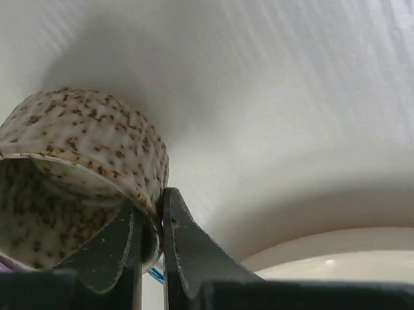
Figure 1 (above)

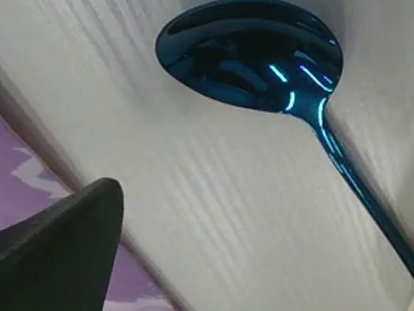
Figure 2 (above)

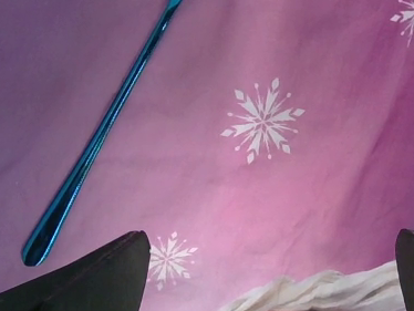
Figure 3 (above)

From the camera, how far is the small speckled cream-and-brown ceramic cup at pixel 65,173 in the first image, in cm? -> It's 15.7 cm away.
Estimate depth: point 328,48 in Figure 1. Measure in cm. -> The camera is 12.8 cm from point 328,48 in Figure 1.
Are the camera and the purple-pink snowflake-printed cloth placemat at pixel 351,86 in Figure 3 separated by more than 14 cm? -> Yes.
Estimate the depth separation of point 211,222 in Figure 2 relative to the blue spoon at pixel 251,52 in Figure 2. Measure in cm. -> by 6.9 cm
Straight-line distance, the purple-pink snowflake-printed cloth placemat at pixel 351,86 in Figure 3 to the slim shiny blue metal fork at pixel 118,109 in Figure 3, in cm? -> That's roughly 11.7 cm.
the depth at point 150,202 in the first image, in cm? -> It's 11.8 cm away.
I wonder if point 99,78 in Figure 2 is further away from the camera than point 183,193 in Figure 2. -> No.
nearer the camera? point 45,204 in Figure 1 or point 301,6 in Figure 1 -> The nearer one is point 301,6 in Figure 1.
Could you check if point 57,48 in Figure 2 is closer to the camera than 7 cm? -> No.
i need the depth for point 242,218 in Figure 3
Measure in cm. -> Roughly 24.2 cm.
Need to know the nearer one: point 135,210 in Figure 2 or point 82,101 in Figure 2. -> Point 82,101 in Figure 2 is the nearer one.
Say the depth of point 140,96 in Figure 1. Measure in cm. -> It's 14.7 cm away.
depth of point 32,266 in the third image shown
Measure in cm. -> Maybe 23.2 cm.
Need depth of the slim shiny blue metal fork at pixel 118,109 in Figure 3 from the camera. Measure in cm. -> I'd say 20.8 cm.
